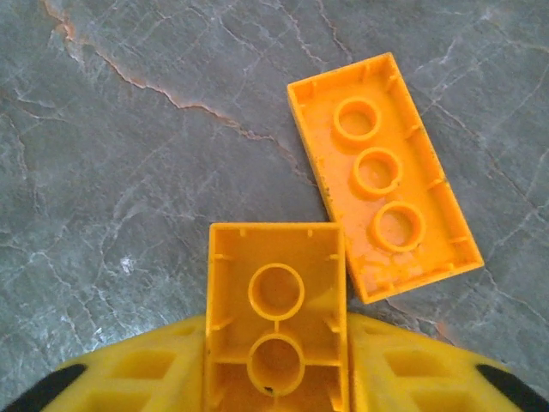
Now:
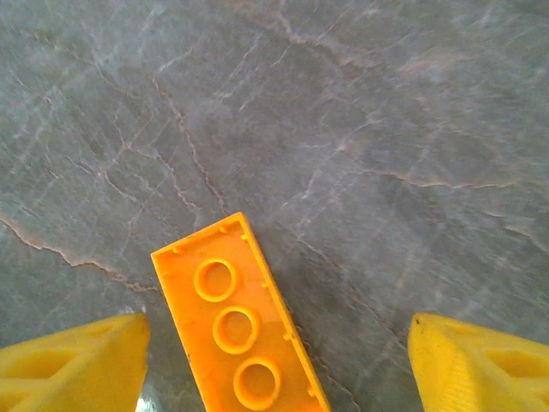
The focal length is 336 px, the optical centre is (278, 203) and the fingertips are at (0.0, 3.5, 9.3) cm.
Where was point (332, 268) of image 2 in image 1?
[469, 135]
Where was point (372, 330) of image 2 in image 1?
[510, 201]
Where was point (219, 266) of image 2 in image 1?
[360, 107]
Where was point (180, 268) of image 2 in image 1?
[318, 103]
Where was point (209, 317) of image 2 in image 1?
[349, 156]
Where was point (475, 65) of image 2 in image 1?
out of view
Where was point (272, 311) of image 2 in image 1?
[419, 155]
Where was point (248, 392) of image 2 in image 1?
[387, 236]
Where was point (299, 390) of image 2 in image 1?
[444, 238]
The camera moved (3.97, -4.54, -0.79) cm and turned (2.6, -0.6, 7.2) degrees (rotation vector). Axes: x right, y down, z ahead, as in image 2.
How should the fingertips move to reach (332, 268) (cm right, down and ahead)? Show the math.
Same point in image 1: (469, 135)
Lens distortion: small
With the camera's turn undone = (469, 135) rotated by (-2.6, 0.6, -7.2) degrees = (463, 127)
Shift in y = 127 - 268 = -141 px
Pixels from centre = 127 - 203 = -76 px
Depth = (focal length * move down - pixels from centre * move ahead) / shift = (336 * (-4.54) - (-76) * (-0.79)) / (-141) = (-1525.44 - 60.04) / (-141) = -1585.48 / (-141) = 11.2 cm
Right of the camera = (x - centre x) * depth / focal length = (332 - 278) * 11.2 / 336 = 1.8 cm
Down from the camera = (y - centre y) * depth / focal length = (268 - 203) * 11.2 / 336 = 2.2 cm
From the fingertips = (right, down, depth) - fingertips = (1.8, 2.2, 11.2) - (0.0, 3.5, 9.3) = (1.8, -1.3, 1.9) cm
Between the fingers? no
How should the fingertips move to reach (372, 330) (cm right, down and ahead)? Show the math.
Same point in image 1: (510, 201)
Lens distortion: small
With the camera's turn undone = (510, 201) rotated by (-2.6, 0.6, -7.2) degrees = (514, 187)
Shift in y = 187 - 330 = -143 px
Pixels from centre = 187 - 203 = -16 px
Depth = (focal length * move down - pixels from centre * move ahead) / shift = (336 * (-4.54) - (-16) * (-0.79)) / (-143) = (-1525.44 - 12.64) / (-143) = -1538.08 / (-143) = 10.8 cm
Right of the camera = (x - centre x) * depth / focal length = (372 - 278) * 10.8 / 336 = 3.0 cm
Down from the camera = (y - centre y) * depth / focal length = (330 - 203) * 10.8 / 336 = 4.1 cm
From the fingertips = (right, down, depth) - fingertips = (3.0, 4.1, 10.8) - (0.0, 3.5, 9.3) = (3.0, 0.6, 1.5) cm
Between the fingers? maybe
